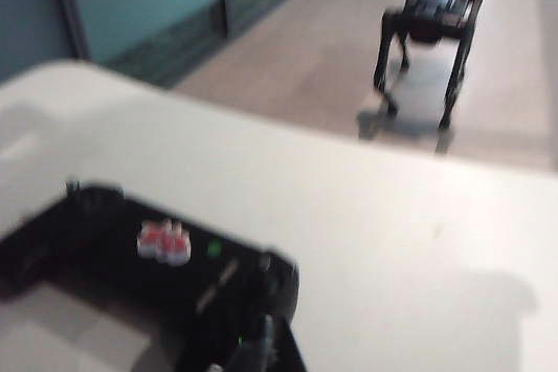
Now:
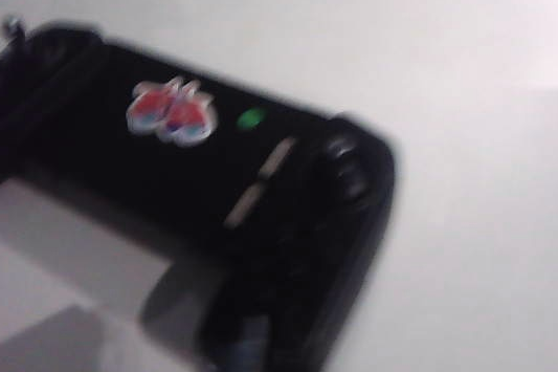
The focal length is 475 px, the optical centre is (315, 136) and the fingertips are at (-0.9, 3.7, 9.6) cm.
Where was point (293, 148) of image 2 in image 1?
[238, 266]
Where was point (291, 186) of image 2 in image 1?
[236, 287]
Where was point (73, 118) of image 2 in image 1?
[102, 243]
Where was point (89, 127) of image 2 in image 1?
[112, 249]
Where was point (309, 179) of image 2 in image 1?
[246, 283]
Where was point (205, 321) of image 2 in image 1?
out of view
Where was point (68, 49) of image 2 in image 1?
[102, 201]
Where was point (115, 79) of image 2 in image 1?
[130, 220]
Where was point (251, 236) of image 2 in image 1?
[209, 315]
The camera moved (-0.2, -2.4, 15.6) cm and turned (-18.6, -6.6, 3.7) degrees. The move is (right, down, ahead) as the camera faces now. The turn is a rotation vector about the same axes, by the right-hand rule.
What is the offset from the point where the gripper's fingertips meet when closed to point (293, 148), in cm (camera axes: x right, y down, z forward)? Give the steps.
Same point in image 1: (238, 266)
Lens distortion: small
Without the rotation = (238, 266) rotated by (18.6, 6.6, -3.7) degrees = (299, 111)
Disparity in y = 111 - 148 = -37 px
Pixels from centre = 111 - 136 = -25 px
Depth = (focal length · move down - pixels from centre · move ahead) / disparity = (475 · (-2.4) - (-25) · 15.6) / (-37) = (-1140 - (-390)) / (-37) = -750 / (-37) = 20.3 cm
Right of the camera = (x - centre x) · depth / focal length = (293 - 315) · 20.3 / 475 = -0.9 cm
Down from the camera = (y - centre y) · depth / focal length = (148 - 136) · 20.3 / 475 = 0.5 cm
From the fingertips = (right, down, depth) - fingertips = (-0.9, 0.5, 20.3) - (-0.9, 3.7, 9.6) = (0.0, -3.2, 10.7) cm
Between the fingers? no
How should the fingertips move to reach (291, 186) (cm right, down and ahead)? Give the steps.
Same point in image 1: (236, 287)
Lens distortion: small
Without the rotation = (236, 287) rotated by (18.6, 6.6, -3.7) degrees = (299, 130)
Disparity in y = 130 - 186 = -56 px
Pixels from centre = 130 - 136 = -6 px
Depth = (focal length · move down - pixels from centre · move ahead) / disparity = (475 · (-2.4) - (-6) · 15.6) / (-56) = (-1140 - (-93.6)) / (-56) = -1046.4 / (-56) = 18.7 cm
Right of the camera = (x - centre x) · depth / focal length = (291 - 315) · 18.7 / 475 = -0.9 cm
Down from the camera = (y - centre y) · depth / focal length = (186 - 136) · 18.7 / 475 = 2.0 cm
From the fingertips = (right, down, depth) - fingertips = (-0.9, 2.0, 18.7) - (-0.9, 3.7, 9.6) = (0.0, -1.7, 9.1) cm
Between the fingers? no
